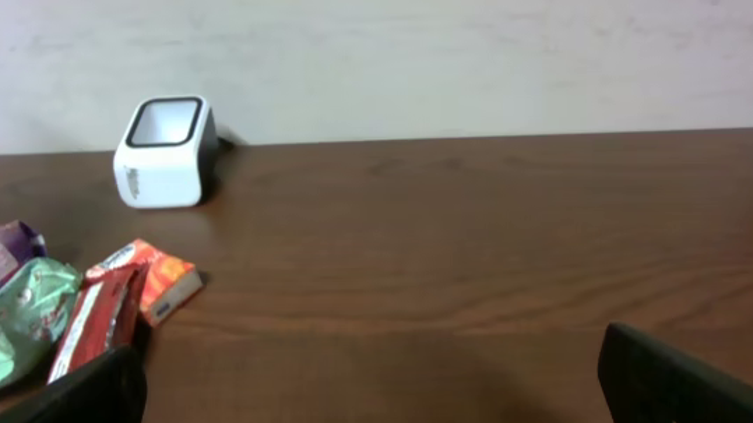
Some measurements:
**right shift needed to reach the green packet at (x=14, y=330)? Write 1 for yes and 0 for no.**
0

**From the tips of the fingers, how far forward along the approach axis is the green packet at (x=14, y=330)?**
About 16.5 cm.

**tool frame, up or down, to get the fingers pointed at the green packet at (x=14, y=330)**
Down.

